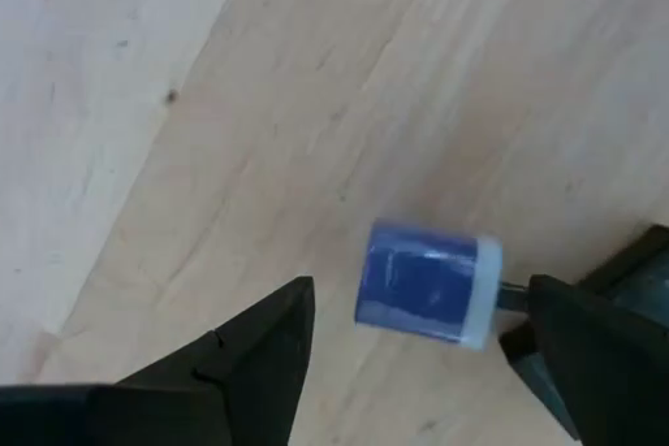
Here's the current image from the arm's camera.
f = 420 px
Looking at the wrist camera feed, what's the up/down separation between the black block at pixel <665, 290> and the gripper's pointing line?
Down 4 mm.
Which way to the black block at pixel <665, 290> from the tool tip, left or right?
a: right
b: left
a: right
